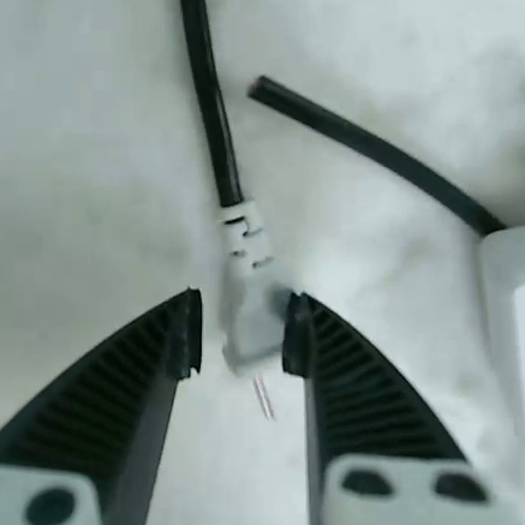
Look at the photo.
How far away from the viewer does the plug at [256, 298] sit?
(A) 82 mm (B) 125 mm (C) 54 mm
(B) 125 mm
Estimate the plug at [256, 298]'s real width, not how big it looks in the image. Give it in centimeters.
1.4 cm
